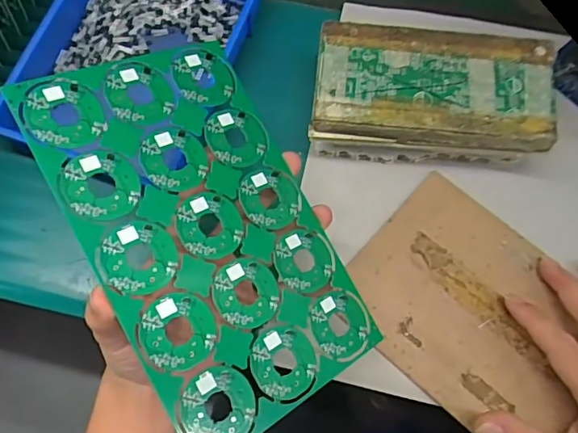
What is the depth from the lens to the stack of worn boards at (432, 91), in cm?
38.5
